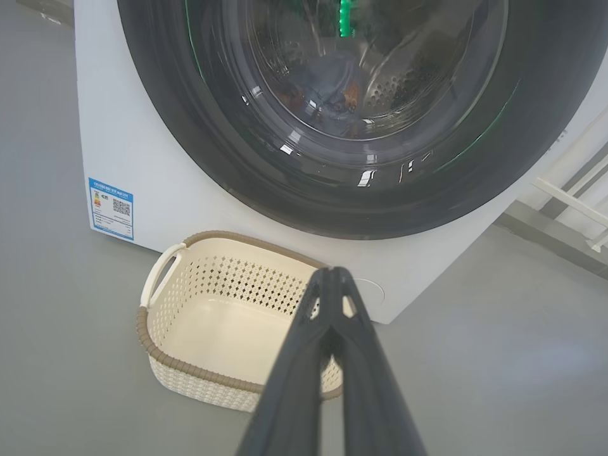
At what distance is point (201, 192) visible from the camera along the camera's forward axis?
481mm

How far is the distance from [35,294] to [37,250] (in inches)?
3.36

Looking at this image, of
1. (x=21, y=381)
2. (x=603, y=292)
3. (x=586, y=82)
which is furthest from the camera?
(x=603, y=292)

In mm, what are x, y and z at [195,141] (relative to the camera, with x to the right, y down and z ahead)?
(-133, -107, 395)

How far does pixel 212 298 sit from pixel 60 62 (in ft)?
2.520

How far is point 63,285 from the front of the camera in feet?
1.677

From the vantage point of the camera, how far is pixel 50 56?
2.707ft

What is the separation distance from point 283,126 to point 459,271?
31.57 inches

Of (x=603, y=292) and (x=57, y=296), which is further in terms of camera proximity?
(x=603, y=292)

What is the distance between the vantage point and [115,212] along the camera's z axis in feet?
1.743

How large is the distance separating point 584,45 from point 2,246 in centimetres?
81.1

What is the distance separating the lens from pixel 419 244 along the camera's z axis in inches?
19.45

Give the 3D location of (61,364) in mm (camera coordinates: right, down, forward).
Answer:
(-320, 181, 436)

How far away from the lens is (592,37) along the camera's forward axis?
0.807ft

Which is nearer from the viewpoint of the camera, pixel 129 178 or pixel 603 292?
pixel 129 178

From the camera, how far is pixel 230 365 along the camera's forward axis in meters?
0.508

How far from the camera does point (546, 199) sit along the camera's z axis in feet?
4.713

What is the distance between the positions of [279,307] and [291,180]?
27.6 centimetres

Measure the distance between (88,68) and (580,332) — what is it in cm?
144.9

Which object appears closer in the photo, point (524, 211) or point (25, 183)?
point (25, 183)

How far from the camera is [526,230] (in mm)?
1357

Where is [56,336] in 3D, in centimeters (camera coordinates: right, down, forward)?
(-34.2, 15.1, 45.8)

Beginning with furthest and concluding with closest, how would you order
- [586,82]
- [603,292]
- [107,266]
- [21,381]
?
[603,292] > [107,266] > [21,381] > [586,82]
